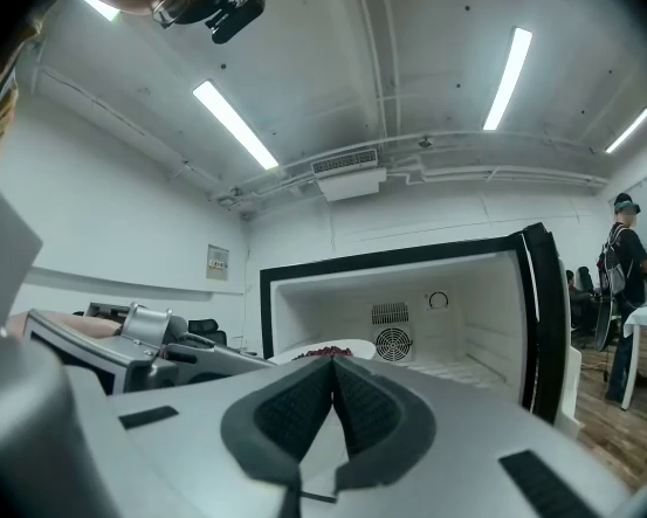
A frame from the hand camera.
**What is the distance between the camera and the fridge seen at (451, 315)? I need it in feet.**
1.1 ft

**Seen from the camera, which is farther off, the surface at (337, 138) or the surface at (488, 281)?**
the surface at (337, 138)

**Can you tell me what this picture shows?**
A wide-angle view from a robot gripper shows its dark-tipped jaws in front of an open, white-lined fridge with a white dish of dark red items, in a white room where a person with a backpack stands at the right.

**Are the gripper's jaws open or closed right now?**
The dark jaws look closed, with their tips meeting.

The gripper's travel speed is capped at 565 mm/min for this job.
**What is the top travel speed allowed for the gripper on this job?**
565 mm/min

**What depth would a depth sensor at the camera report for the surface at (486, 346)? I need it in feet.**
0.7 ft

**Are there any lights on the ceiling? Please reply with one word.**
Yes

